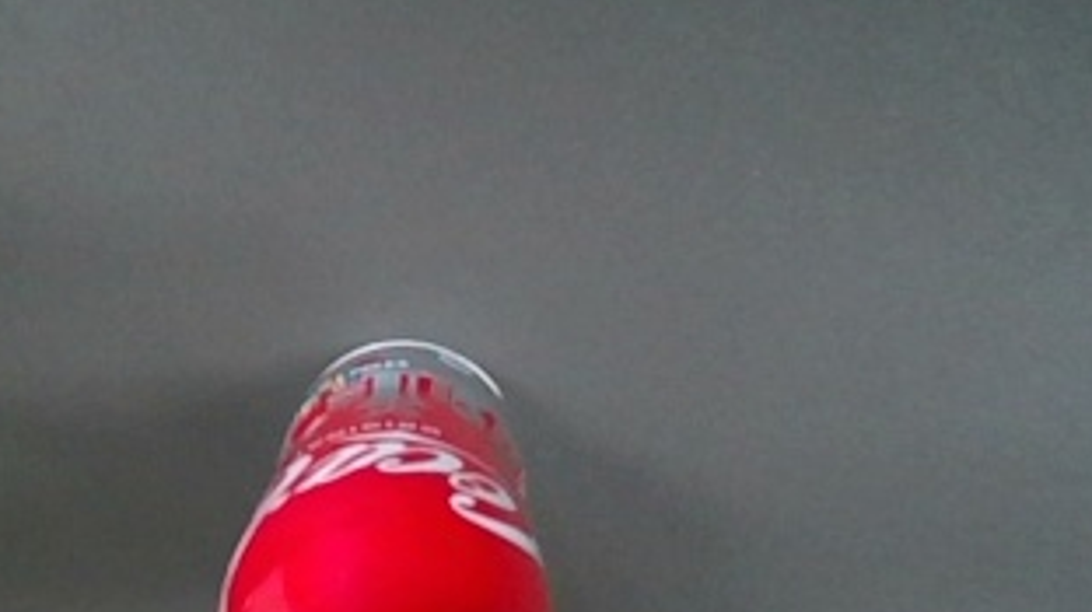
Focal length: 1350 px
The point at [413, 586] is 131 mm above the tabletop.
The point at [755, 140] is 0 mm above the tabletop.
